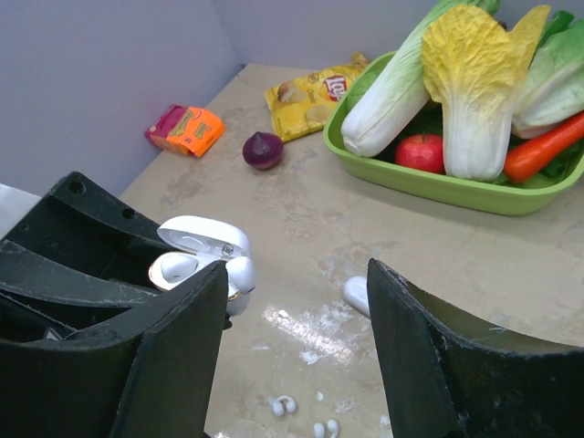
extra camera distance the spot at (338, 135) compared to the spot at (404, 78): 0.106 m
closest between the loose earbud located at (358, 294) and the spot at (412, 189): the loose earbud located at (358, 294)
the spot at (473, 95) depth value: 0.413 m
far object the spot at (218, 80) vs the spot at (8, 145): the spot at (218, 80)
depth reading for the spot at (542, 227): 0.464 m
